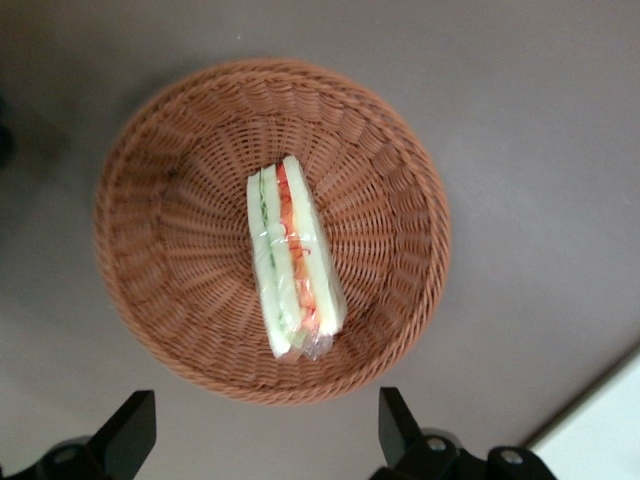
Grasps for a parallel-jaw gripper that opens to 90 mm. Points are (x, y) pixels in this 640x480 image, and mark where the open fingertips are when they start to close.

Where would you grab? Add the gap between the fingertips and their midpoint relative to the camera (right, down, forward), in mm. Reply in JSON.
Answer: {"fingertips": [[241, 273], [340, 245]], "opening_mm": 80, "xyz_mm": [-25, 11, 300]}

